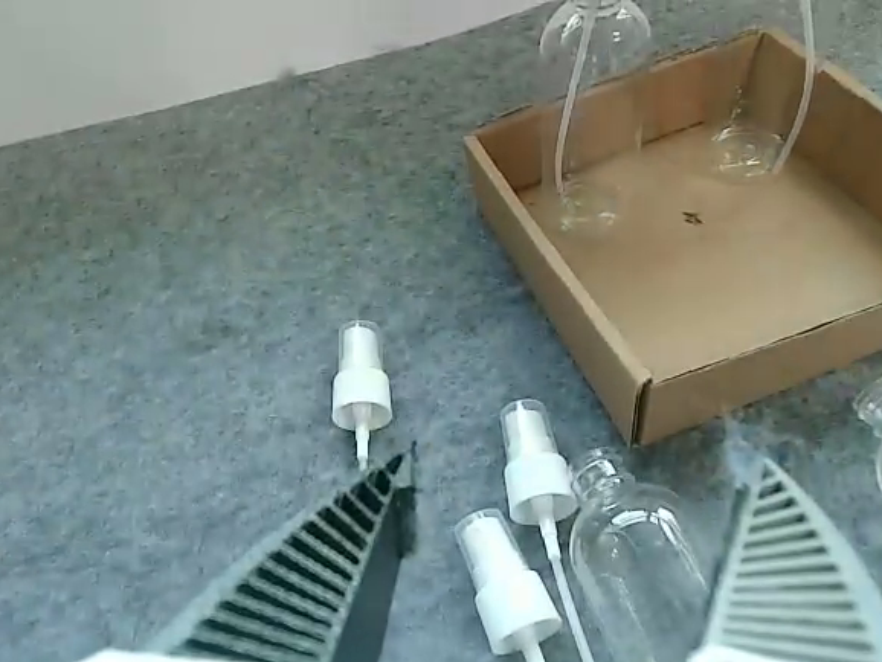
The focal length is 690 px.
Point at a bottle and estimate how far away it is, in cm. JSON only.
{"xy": [635, 560], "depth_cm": 22.8}
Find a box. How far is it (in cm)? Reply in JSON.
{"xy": [727, 293], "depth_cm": 28.3}
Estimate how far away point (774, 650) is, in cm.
7.8
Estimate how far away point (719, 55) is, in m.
0.319
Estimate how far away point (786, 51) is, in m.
0.308
